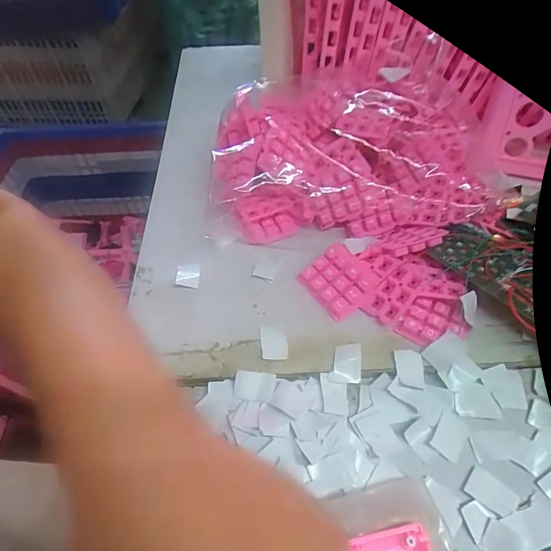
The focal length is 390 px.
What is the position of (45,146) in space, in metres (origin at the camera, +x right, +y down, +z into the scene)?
(-0.590, -0.330, 1.009)

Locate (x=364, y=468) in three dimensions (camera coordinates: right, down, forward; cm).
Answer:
(6.0, 13.0, 26.5)

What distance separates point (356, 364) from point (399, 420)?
4.8 cm

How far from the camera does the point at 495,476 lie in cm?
25.9

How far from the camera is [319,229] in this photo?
390mm

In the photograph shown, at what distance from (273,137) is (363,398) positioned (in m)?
0.236

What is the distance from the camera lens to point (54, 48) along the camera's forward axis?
1410mm

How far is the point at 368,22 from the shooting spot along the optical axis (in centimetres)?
41.3

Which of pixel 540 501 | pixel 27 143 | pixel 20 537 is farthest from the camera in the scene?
pixel 27 143

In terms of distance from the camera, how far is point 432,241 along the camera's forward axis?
0.325 meters

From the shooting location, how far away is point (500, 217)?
0.386 metres

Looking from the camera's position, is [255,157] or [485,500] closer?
[485,500]

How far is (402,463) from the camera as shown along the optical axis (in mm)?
266

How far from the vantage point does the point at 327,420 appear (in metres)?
0.276

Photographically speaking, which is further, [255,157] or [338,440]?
[255,157]

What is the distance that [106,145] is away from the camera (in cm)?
100.2

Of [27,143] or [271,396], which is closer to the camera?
[271,396]

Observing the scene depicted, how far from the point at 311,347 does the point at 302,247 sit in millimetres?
109

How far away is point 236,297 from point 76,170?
3.036 feet

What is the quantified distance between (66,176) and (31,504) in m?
0.955

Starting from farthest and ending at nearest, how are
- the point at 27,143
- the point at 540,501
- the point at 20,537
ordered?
the point at 27,143 → the point at 20,537 → the point at 540,501

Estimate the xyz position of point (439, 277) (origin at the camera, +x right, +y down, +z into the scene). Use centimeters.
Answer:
(13.7, 0.1, 32.8)

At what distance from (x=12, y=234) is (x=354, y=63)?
37.6 centimetres
